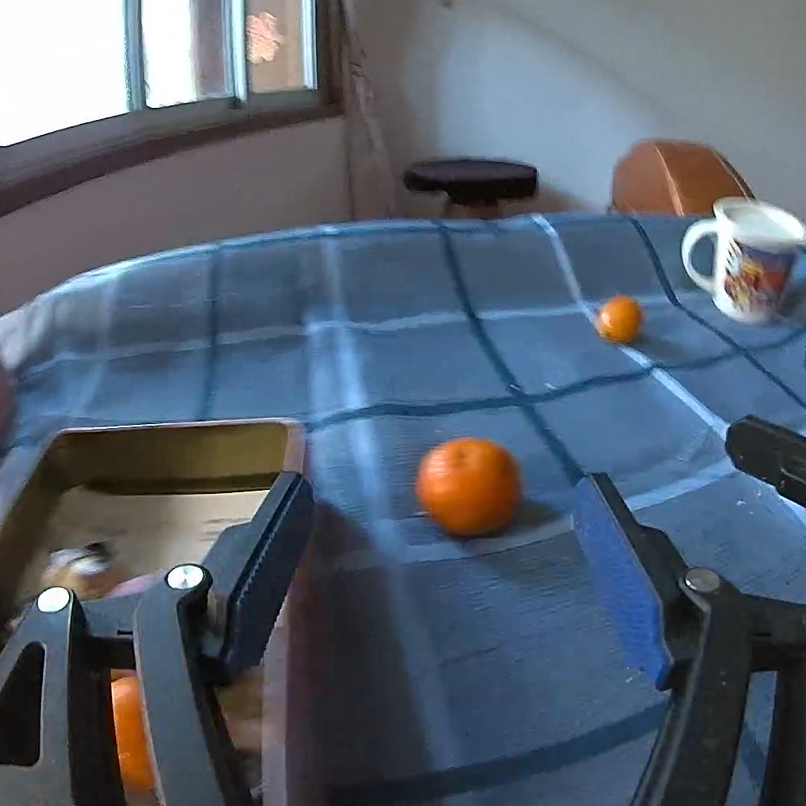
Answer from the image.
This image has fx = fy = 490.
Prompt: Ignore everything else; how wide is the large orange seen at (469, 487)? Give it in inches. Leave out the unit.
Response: 1.9

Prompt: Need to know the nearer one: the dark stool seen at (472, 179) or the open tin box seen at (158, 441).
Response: open tin box

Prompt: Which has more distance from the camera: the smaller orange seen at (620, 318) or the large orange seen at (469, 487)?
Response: smaller orange

